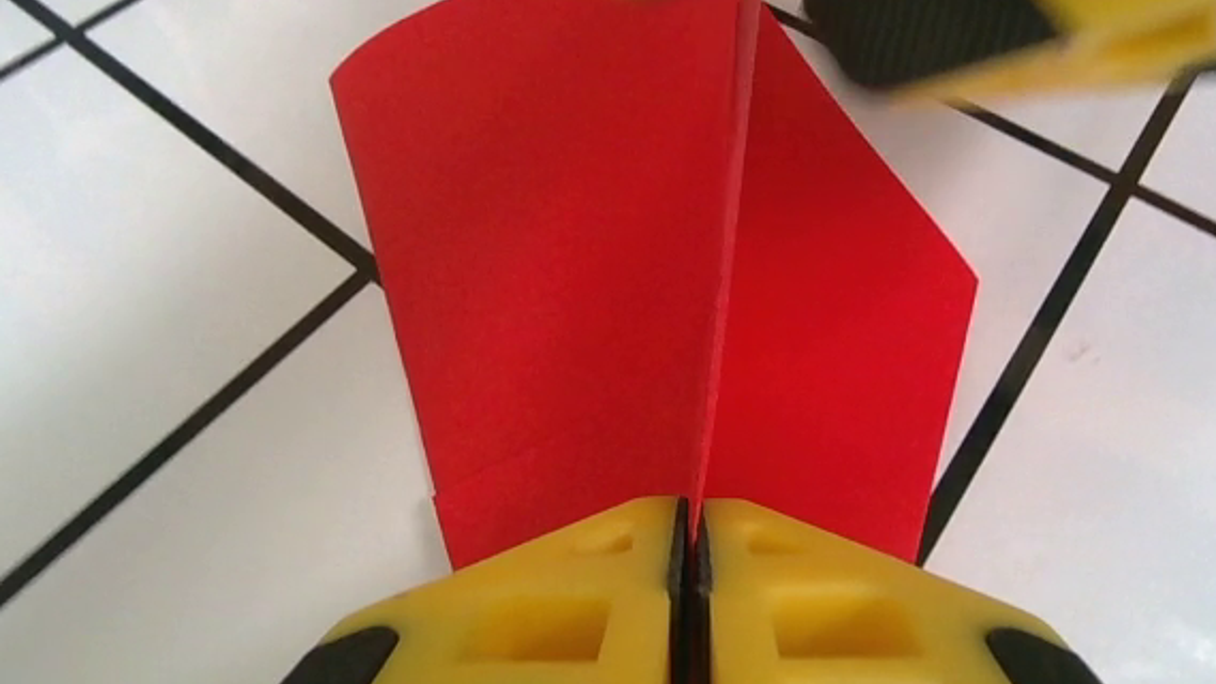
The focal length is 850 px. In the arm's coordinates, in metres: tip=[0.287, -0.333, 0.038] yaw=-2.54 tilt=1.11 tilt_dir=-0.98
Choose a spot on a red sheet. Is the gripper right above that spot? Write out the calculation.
Red sheet: at (578, 268)
Going straight down, the gripper lands at: (687, 604)
Gap right in the picture ~ -0.018 m
Gap up in the picture ~ 0.055 m
Picture right, in the arm's axes = (cos(yaw), sin(yaw)) = (cos(-2.54), sin(-2.54)) = (-0.824, -0.566)
Picture up, in the arm's axes = (-sin(yaw), cos(yaw)) = (0.566, -0.824)
Move = gap right * picture right + gap up * picture up = -0.018 * (-0.824, -0.566) + 0.055 * (0.566, -0.824) = (0.046, -0.035) m
Goal = tip + move = (0.287, -0.333) + (0.046, -0.035) = (0.333, -0.368) m
Distance to move = sqrt(0.046**2 + (-0.035)**2) = 0.058 m
Lined up (within 0.02 m)? 0.058 >= 0.02, so no
